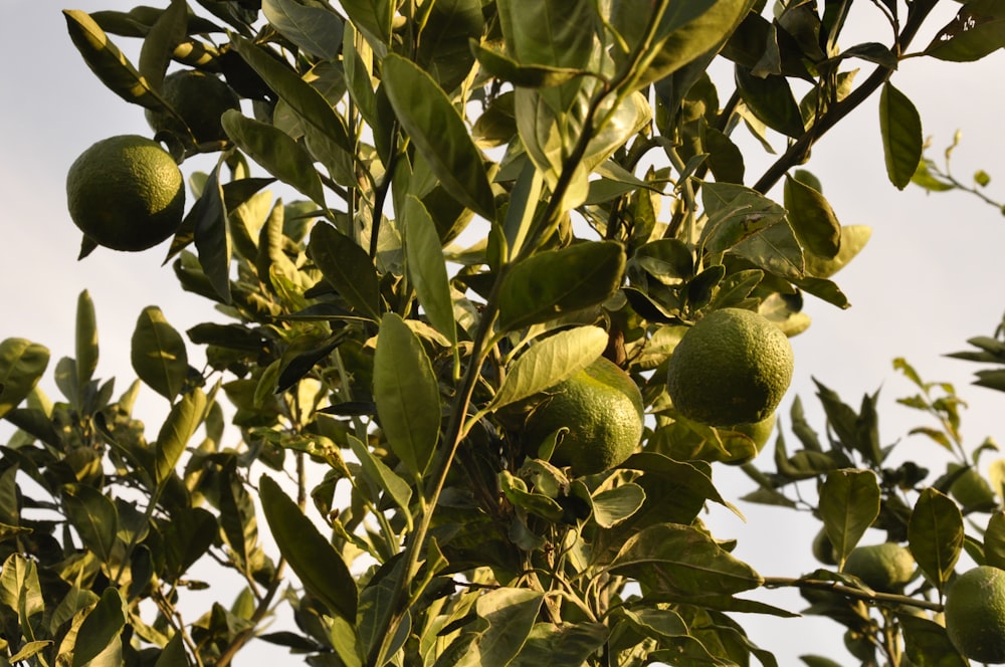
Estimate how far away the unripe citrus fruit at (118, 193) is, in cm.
136.2
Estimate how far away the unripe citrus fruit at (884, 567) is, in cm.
167.5
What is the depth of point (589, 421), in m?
1.283
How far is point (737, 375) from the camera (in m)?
1.287
